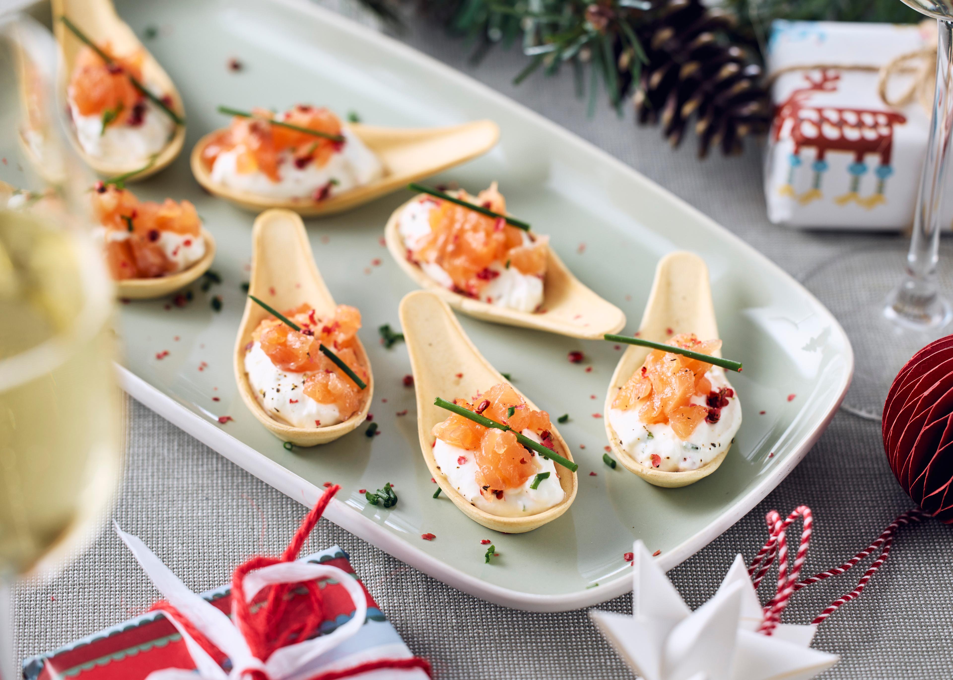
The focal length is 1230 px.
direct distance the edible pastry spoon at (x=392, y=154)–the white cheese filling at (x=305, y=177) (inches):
1
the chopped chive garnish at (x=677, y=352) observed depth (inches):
11
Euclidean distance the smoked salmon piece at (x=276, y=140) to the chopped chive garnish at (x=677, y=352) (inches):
5
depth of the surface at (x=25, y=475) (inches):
8
